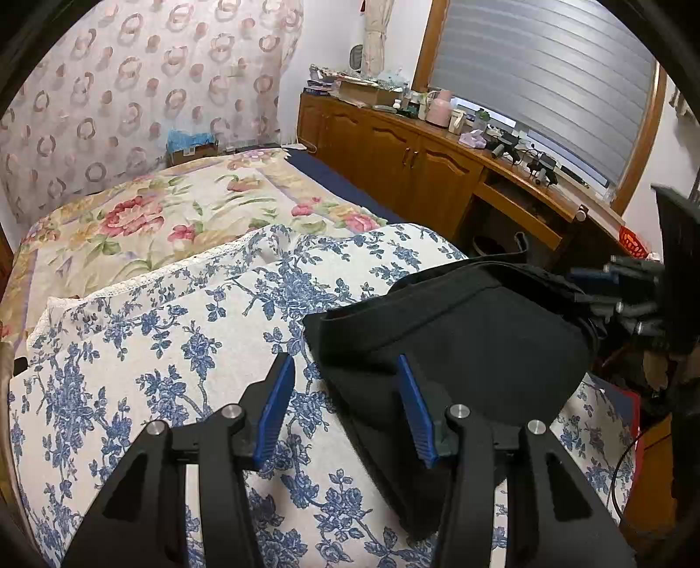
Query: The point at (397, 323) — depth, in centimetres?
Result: 17.4
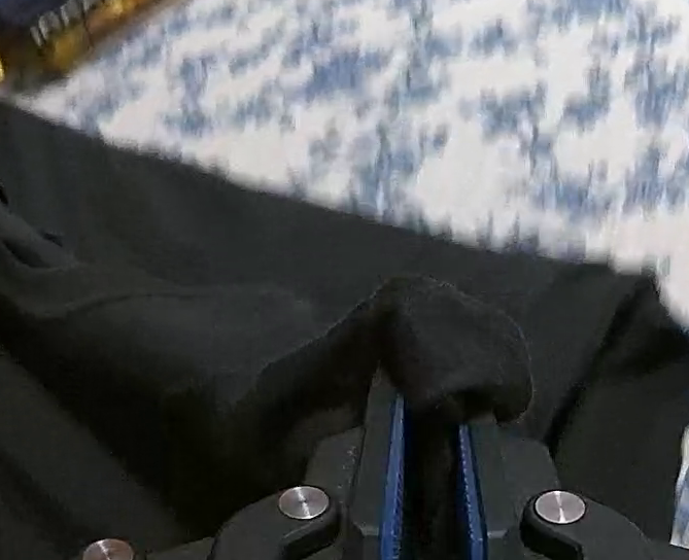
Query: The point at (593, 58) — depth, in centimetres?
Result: 33.2
